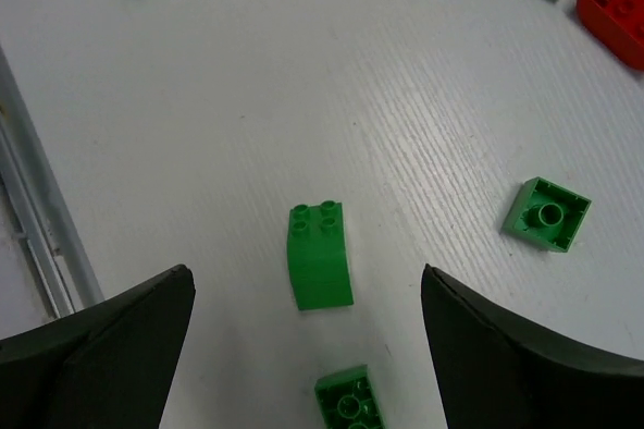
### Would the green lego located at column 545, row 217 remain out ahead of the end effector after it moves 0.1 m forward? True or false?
false

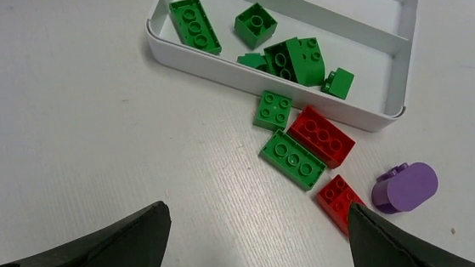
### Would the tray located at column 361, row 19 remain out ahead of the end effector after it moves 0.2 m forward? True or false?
true

